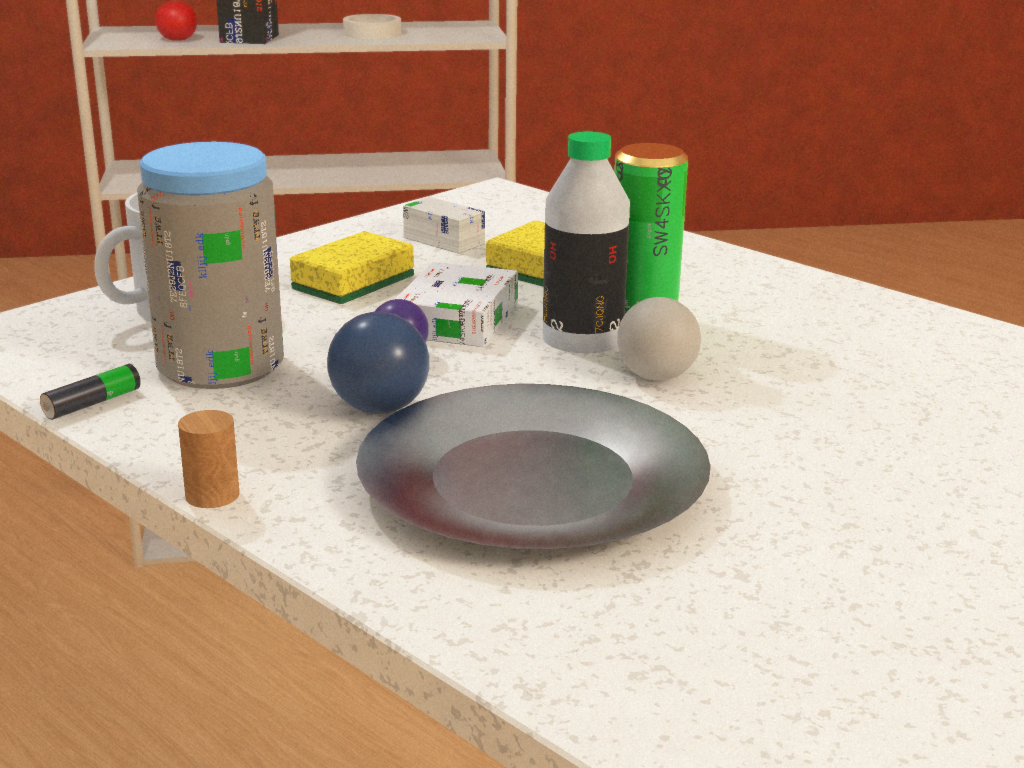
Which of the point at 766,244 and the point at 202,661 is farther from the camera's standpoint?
the point at 766,244

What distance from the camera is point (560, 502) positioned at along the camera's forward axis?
788mm

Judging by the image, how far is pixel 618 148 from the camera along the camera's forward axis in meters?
4.057

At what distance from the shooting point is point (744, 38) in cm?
397.7

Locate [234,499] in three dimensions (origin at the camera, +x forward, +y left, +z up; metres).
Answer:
(0.794, 0.161, -0.067)

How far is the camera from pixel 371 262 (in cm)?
109.4

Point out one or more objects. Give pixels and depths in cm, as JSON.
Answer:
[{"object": "ball", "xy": [378, 362], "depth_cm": 86.1}, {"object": "box", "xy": [463, 301], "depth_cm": 101.1}]

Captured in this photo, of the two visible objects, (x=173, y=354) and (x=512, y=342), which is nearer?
(x=173, y=354)

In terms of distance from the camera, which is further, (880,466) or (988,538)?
(880,466)

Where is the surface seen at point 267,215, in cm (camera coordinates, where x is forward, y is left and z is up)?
(91.0, 16.2, 11.2)

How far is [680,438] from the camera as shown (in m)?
0.840

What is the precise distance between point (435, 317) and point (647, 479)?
0.262m

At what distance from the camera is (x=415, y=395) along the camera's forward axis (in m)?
0.887

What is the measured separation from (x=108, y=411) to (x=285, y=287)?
24.8 cm

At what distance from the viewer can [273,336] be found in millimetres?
942

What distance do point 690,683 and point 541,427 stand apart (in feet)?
0.873

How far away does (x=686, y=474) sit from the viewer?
80.0 centimetres

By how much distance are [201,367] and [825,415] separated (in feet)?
1.368
